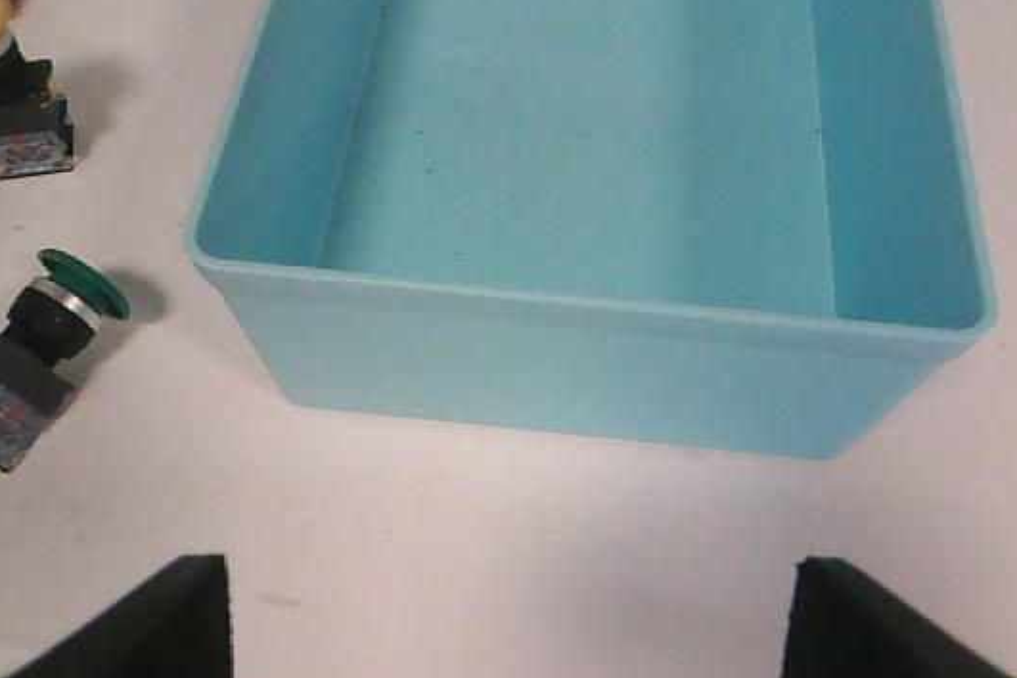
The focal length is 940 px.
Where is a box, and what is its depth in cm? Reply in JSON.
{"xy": [654, 200], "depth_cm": 42.8}
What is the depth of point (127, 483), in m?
0.37
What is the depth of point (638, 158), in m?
0.44
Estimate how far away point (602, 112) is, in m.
0.45
